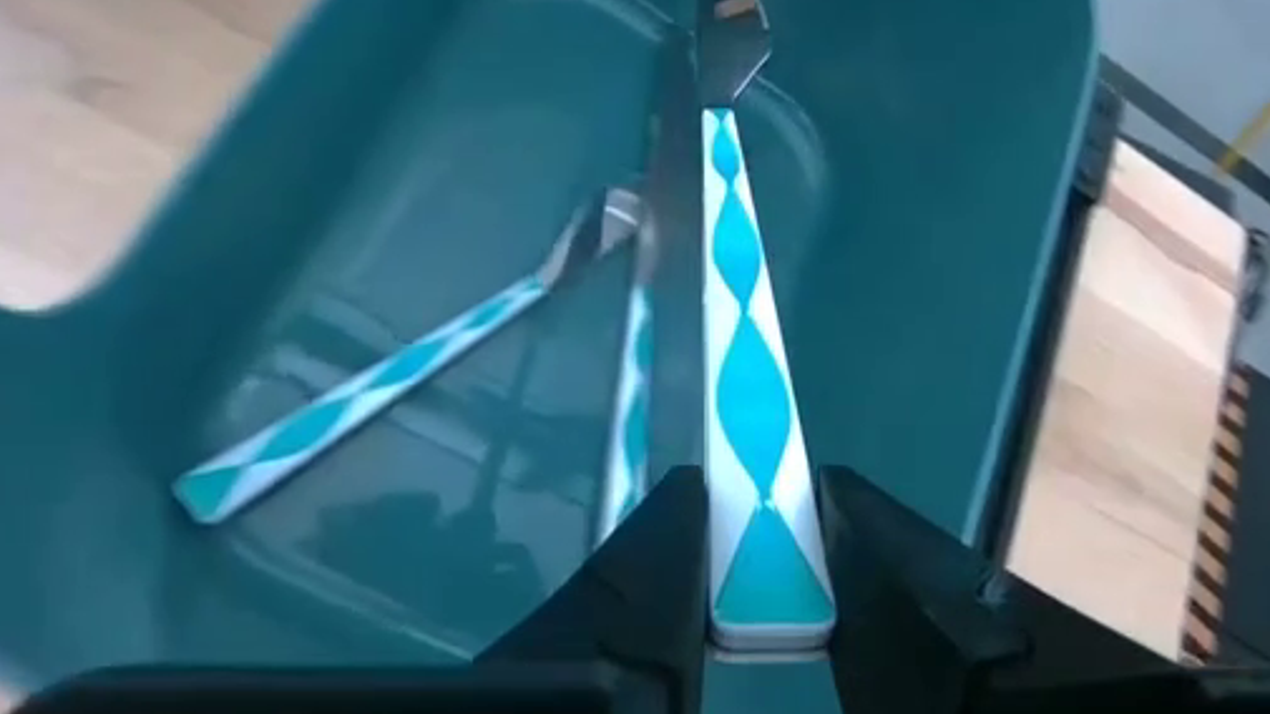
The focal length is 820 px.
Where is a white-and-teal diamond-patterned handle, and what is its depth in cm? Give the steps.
Location: (230, 481)
Edges: (186, 507), (544, 293)
Size in the image = sqrt((544 - 186)**2 + (507 - 293)**2) = 417 px
Actual size ~ 12.1 cm
Distance from the camera = focal length * actual size / size in the image = 820 * 12.1 / 417 = 23.8 cm
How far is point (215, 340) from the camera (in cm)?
22.3
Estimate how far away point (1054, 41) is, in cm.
23.9
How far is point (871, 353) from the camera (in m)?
0.25
